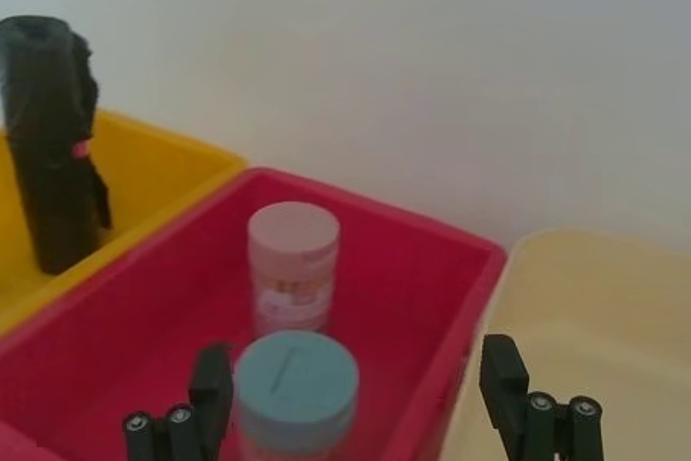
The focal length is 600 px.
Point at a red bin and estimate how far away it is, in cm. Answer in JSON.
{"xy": [130, 319], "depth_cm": 32.3}
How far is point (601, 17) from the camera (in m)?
0.358
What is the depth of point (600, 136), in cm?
39.2
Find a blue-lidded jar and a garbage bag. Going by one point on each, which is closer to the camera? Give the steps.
Blue-lidded jar: at (289, 411), depth ~ 22.4 cm
Garbage bag: at (48, 150), depth ~ 34.9 cm
Compare the depths: 22.4 < 34.9
Closer to the camera: blue-lidded jar
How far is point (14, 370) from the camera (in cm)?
26.2
